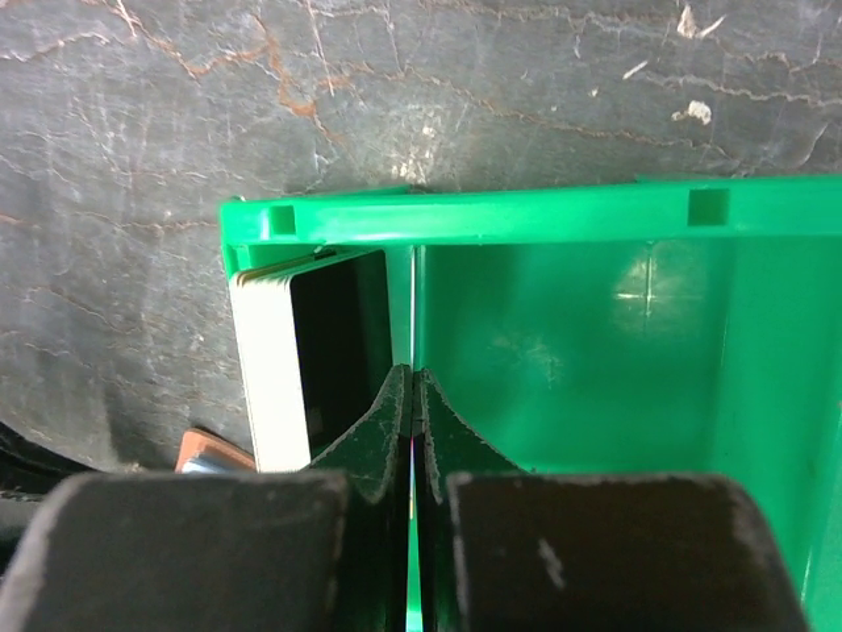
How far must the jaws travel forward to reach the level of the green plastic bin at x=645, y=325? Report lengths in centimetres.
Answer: 2.7 cm
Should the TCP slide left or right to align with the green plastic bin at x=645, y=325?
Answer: Right
